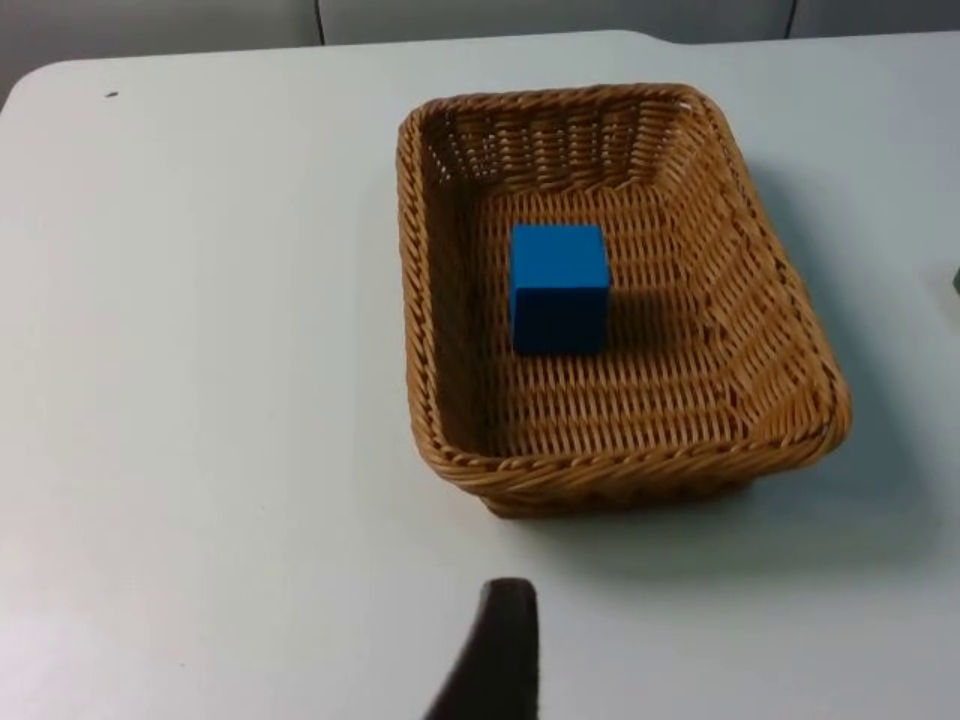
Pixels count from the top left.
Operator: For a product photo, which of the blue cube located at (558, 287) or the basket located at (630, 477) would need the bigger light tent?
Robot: The basket.
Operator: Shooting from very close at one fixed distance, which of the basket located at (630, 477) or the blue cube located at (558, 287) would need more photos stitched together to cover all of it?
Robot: The basket.
